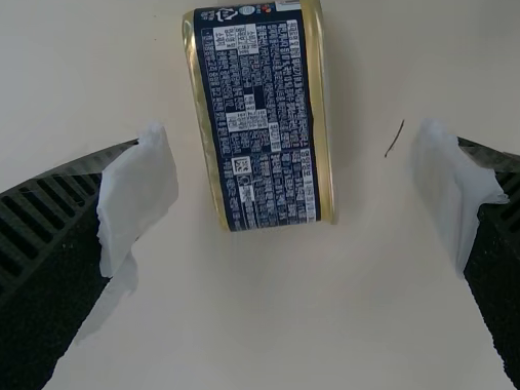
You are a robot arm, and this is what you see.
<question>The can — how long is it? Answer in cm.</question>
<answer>Roughly 8.6 centimetres.</answer>
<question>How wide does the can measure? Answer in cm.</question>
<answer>Roughly 4.7 centimetres.</answer>
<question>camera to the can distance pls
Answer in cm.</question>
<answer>Roughly 14.2 centimetres.</answer>
